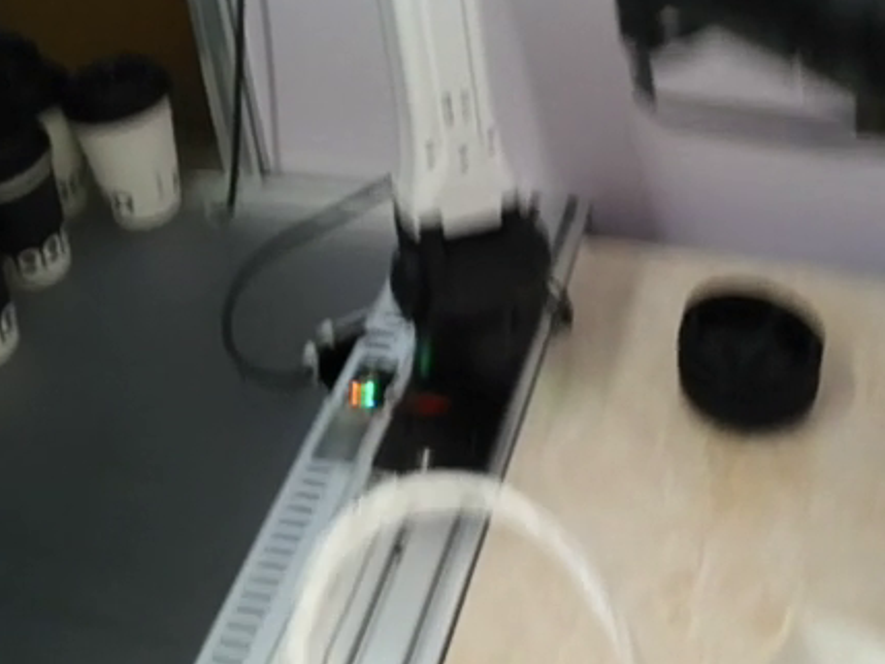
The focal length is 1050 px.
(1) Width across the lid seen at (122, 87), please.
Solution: I'd estimate 0.084 m.
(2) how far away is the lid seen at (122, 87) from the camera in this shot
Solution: It's about 0.772 m away.
